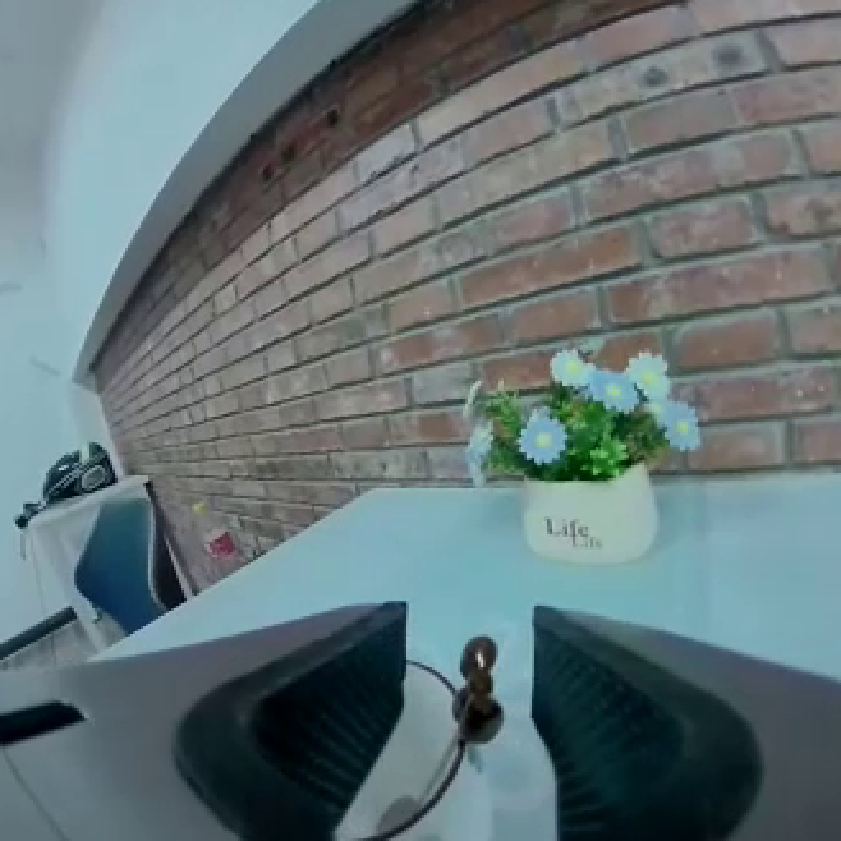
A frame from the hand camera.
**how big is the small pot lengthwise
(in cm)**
11.4 cm

